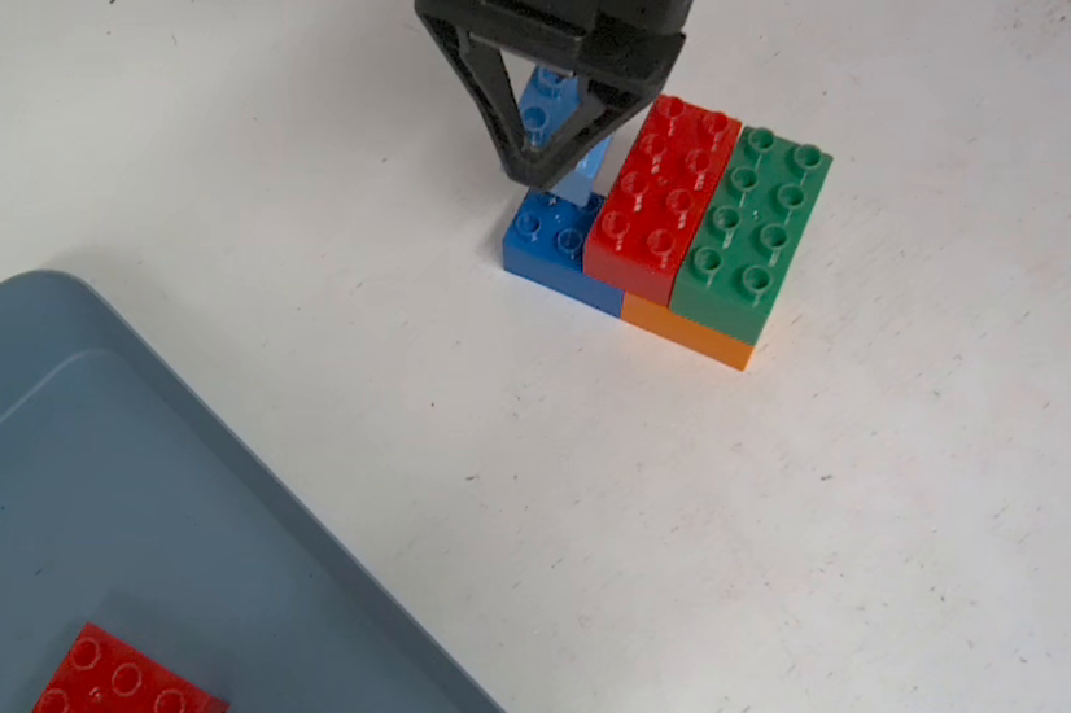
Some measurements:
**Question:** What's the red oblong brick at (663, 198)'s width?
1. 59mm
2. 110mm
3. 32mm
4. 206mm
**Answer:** 3

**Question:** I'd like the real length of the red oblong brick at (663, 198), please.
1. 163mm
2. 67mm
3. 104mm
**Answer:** 2

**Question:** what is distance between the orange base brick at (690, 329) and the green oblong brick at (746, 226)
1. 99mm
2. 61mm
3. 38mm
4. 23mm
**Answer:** 3

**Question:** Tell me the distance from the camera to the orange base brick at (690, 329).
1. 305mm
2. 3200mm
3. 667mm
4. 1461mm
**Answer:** 1

